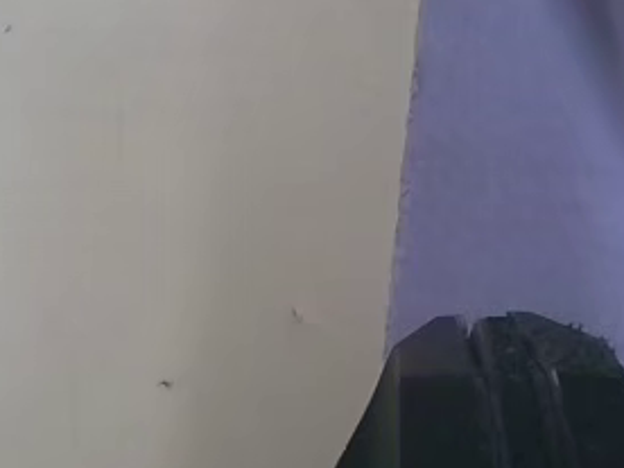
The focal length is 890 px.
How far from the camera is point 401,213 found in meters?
0.109

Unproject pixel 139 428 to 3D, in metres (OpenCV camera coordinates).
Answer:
(-0.021, 0.024, 0.114)

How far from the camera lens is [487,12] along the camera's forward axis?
120 millimetres

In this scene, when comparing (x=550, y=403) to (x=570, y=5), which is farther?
(x=570, y=5)

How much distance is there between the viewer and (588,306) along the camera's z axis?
9.3 cm

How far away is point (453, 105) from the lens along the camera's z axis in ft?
0.371

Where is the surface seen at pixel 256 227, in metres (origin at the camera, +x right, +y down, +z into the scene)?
(-0.007, -0.001, 0.123)

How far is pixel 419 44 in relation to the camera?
12.1 centimetres

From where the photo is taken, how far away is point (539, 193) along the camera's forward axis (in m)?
0.103

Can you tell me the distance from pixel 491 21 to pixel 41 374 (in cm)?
7.6

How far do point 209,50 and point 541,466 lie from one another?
9.6cm

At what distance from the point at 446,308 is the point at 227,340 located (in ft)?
0.105

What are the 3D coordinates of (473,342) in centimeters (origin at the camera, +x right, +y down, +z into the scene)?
(1.4, 1.0, 7.7)

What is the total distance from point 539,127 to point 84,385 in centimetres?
6.7

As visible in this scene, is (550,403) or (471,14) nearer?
(550,403)

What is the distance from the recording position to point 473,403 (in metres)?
0.067

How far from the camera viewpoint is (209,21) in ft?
0.474

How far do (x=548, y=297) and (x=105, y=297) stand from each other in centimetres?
6.1

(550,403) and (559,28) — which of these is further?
(559,28)

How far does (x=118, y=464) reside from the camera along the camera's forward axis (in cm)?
11.3
